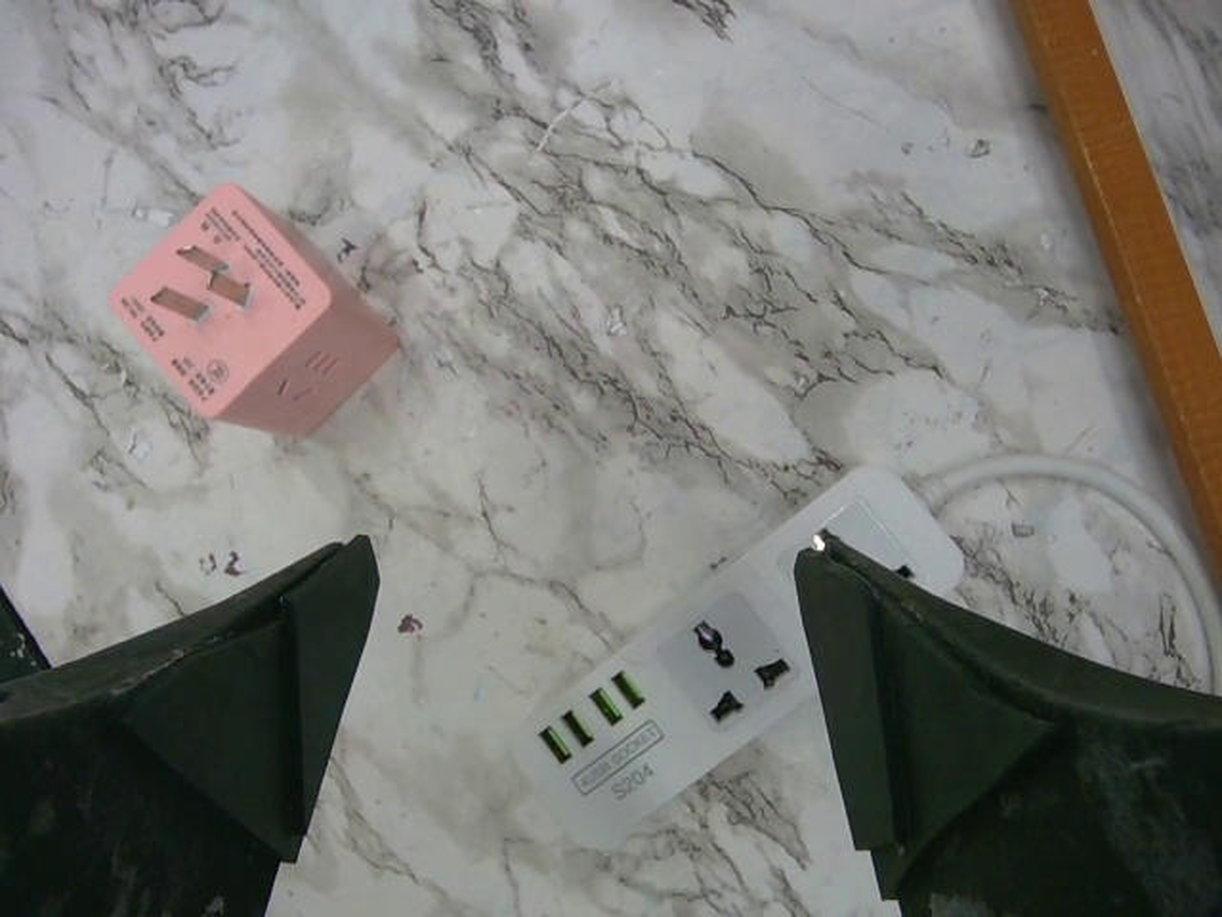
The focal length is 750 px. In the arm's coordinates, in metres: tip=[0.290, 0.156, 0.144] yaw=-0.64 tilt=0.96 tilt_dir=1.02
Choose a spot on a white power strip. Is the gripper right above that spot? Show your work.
White power strip: at (705, 698)
Spot straight below the gripper: (649, 546)
Gap right in the picture ≈ 0.020 m
Gap up in the picture ≈ -0.049 m
Picture right, in the arm's axes = (cos(yaw), sin(yaw)) = (cos(-0.64), sin(-0.64)) = (0.802, -0.597)
Picture up, in the arm's axes = (-sin(yaw), cos(yaw)) = (0.597, 0.802)
Move = gap right · picture right + gap up · picture up = 0.020 · (0.802, -0.597) + (-0.049) · (0.597, 0.802) = (-0.013, -0.051) m
New position = tip + move = (0.290, 0.156) + (-0.013, -0.051) = (0.277, 0.105) m
Distance to move = √((-0.013)² + (-0.051)²) = 0.053 m
Lined up (within 0.02 m)? 0.053 ≥ 0.02, so no
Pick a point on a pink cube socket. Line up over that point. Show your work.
Pink cube socket: at (241, 316)
Spot straight below the gripper: (649, 546)
Gap right in the picture ≈ -0.127 m
Gap up in the picture ≈ 0.076 m
Picture right, in the arm's axes = (cos(yaw), sin(yaw)) = (cos(-0.64), sin(-0.64)) = (0.802, -0.597)
Picture up, in the arm's axes = (-sin(yaw), cos(yaw)) = (0.597, 0.802)
Move = gap right · picture right + gap up · picture up = -0.127 · (0.802, -0.597) + 0.076 · (0.597, 0.802) = (-0.056, 0.137) m
New position = tip + move = (0.290, 0.156) + (-0.056, 0.137) = (0.234, 0.293) m
Distance to move = √((-0.056)² + 0.137²) = 0.148 m
Already lined up (within 0.02 m)? 0.148 ≥ 0.02, so no
